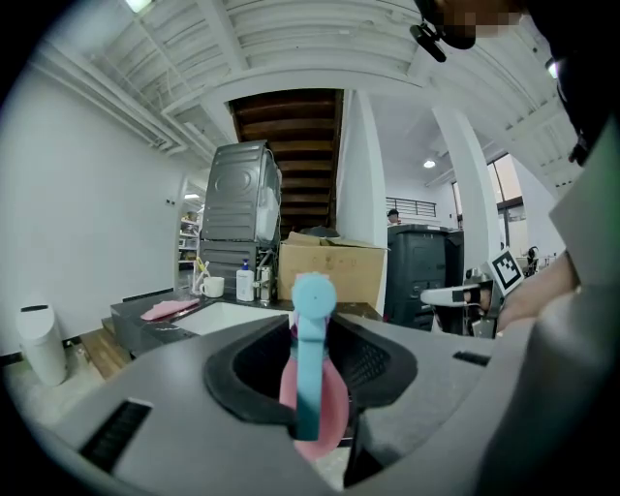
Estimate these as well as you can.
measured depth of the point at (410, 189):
293.8cm
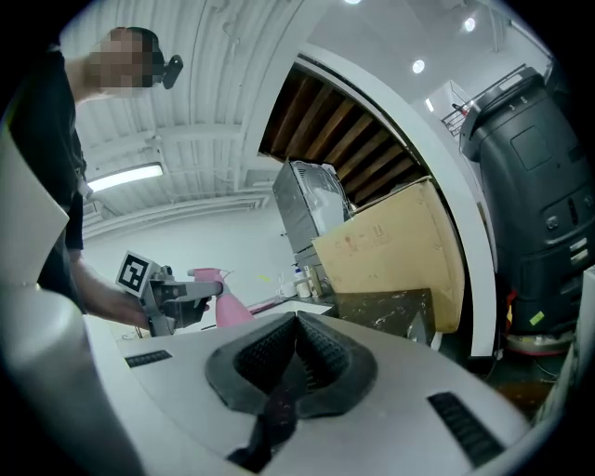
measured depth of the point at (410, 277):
34.3cm
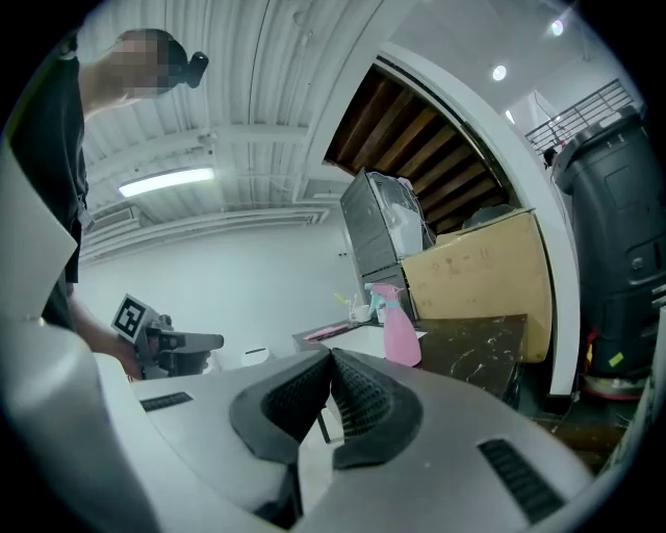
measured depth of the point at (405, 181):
138.8cm
